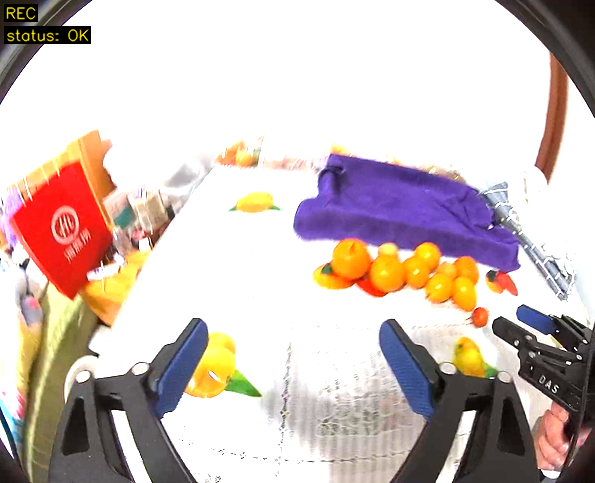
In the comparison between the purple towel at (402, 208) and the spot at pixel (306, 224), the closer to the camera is the spot at pixel (306, 224).
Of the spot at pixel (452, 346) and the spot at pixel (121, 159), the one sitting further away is the spot at pixel (121, 159).
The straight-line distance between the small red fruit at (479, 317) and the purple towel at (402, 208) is 8.3 inches.
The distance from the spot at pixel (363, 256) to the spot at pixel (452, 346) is 5.3 inches.
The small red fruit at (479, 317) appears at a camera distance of 7.1 inches.
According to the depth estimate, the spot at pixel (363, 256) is 8.7 inches from the camera.
